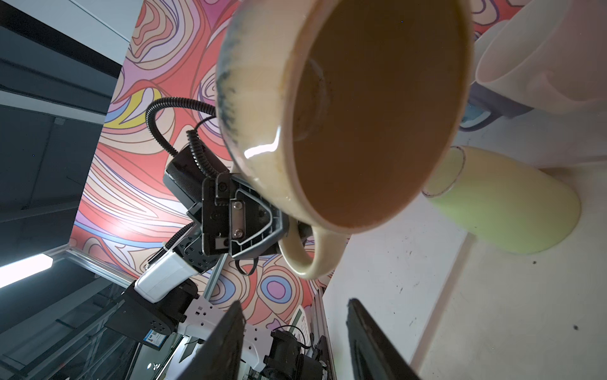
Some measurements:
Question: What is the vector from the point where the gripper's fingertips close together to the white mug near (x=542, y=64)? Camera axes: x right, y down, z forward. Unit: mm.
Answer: (221, -152, 91)

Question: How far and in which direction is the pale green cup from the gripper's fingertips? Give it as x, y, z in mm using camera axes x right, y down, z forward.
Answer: (209, -34, 98)

